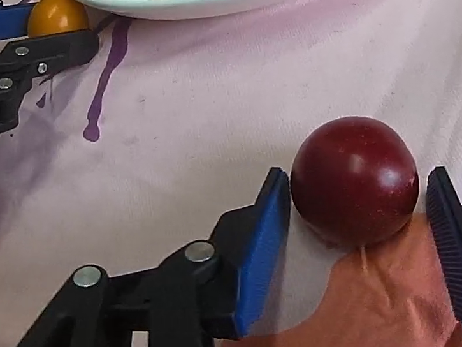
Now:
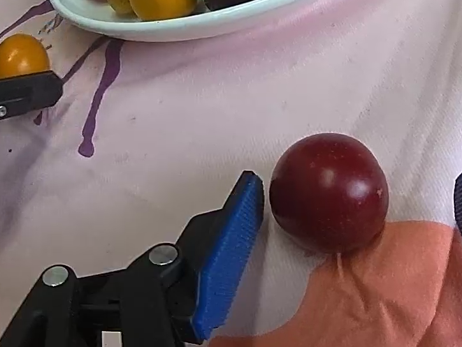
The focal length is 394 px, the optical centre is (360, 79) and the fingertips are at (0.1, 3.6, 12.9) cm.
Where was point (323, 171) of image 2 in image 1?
[352, 157]
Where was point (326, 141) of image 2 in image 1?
[355, 126]
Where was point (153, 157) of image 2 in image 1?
[163, 140]
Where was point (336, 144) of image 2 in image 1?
[366, 129]
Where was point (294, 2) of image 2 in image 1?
out of view
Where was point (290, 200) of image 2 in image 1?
[314, 188]
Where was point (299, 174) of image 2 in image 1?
[324, 160]
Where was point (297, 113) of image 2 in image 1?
[318, 95]
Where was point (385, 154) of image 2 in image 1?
[412, 140]
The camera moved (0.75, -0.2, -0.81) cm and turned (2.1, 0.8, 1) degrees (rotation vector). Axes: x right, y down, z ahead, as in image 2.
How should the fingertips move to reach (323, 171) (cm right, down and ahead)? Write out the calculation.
Match in image 1: (352, 157)
Lens distortion: small
Corrected for the turn = (352, 157) rotated by (-2.1, -0.8, -1) degrees = (348, 172)
Shift in x = 348 − 323 = 25 px
Pixels from centre = 348 − 360 = -12 px
Depth = (focal length × move right − pixels from centre × move ahead) ÷ shift = (394 × 0.75 − (-12) × (-0.81)) ÷ 25 = (295.5 − 9.72) ÷ 25 = 285.78 ÷ 25 = 11.4 cm
Right of the camera = (x − centre x) × depth ÷ focal length = (323 − 360) × 11.4 ÷ 394 = -1.1 cm
Down from the camera = (y − centre y) × depth ÷ focal length = (171 − 79) × 11.4 ÷ 394 = 2.7 cm
From the fingertips = (right, down, depth) − fingertips = (-1.1, 2.7, 11.4) − (0.1, 3.6, 12.9) = (-1.2, -0.9, -1.5) cm
Would closing now pinch that exact spot? maybe
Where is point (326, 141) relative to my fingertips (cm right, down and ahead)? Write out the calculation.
Match in image 1: (355, 126)
Lens distortion: small
Corrected for the turn = (355, 126) rotated by (-2.1, -0.8, -1) degrees = (350, 141)
Shift in x = 350 − 326 = 24 px
Pixels from centre = 350 − 360 = -10 px
Depth = (focal length × move right − pixels from centre × move ahead) ÷ shift = (394 × 0.75 − (-10) × (-0.81)) ÷ 24 = (295.5 − 8.1) ÷ 24 = 287.4 ÷ 24 = 12.0 cm
Right of the camera = (x − centre x) × depth ÷ focal length = (326 − 360) × 12.0 ÷ 394 = -1.0 cm
Down from the camera = (y − centre y) × depth ÷ focal length = (141 − 79) × 12.0 ÷ 394 = 1.9 cm
From the fingertips = (right, down, depth) − fingertips = (-1.0, 1.9, 12.0) − (0.1, 3.6, 12.9) = (-1.1, -1.7, -0.9) cm
Would closing now pinch that exact spot? no
